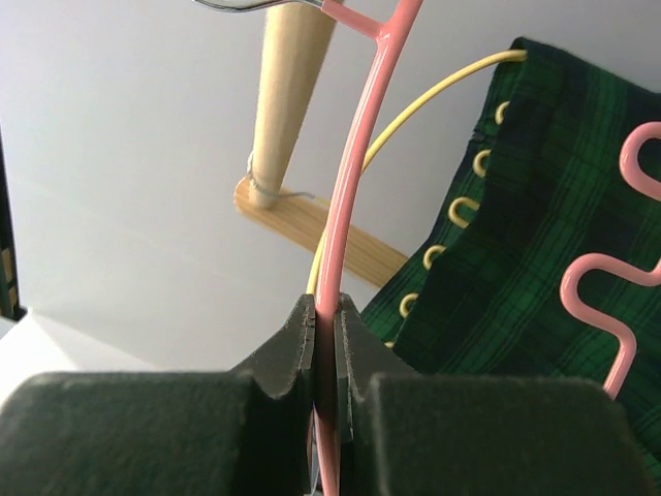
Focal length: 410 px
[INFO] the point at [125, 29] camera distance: 49.2 centimeters
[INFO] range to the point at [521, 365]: 34.3 centimeters
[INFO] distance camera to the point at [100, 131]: 59.1 centimeters
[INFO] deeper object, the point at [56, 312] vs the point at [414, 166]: The point at [56, 312]
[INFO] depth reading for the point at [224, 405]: 3.3 centimeters
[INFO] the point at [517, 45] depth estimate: 34.7 centimeters
